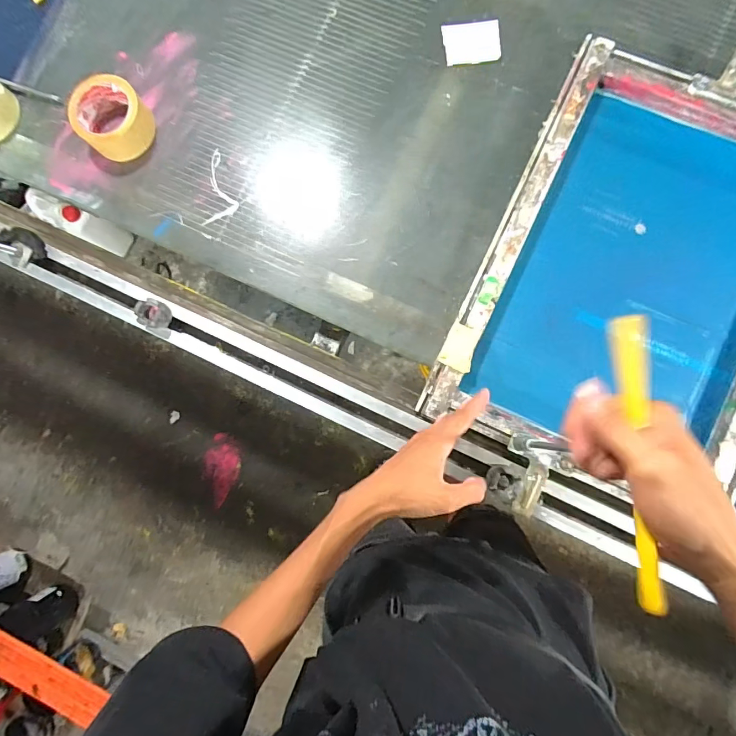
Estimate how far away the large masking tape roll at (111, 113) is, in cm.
65.5
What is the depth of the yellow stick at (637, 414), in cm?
27.0
